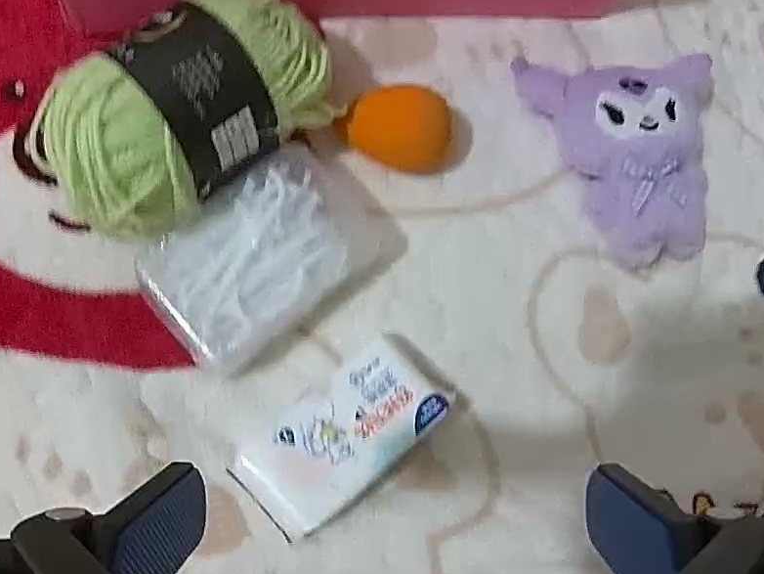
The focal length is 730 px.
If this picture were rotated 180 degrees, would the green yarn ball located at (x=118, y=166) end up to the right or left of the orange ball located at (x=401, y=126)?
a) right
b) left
a)
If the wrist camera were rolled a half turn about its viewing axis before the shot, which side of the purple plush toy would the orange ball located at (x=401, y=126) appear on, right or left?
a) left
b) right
b)
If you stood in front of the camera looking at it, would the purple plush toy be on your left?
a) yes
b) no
a)
